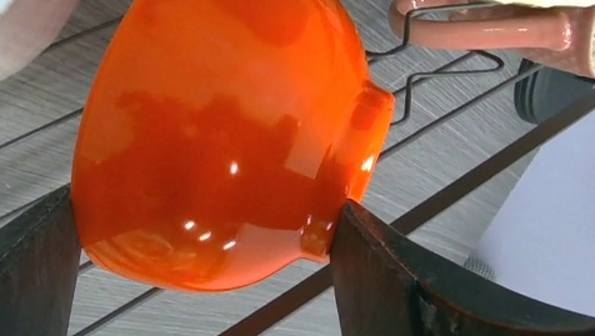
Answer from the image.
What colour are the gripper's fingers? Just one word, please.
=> Black
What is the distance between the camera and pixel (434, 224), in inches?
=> 20.1
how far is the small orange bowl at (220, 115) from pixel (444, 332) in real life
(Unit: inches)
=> 2.4
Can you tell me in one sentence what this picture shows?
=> A shiny orange bowl is held between two dark gripper fingers above a wire rack, with part of a pinkish-brown glossy item visible nearby.
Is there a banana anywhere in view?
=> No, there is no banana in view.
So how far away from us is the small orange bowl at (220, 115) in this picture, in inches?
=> 4.5
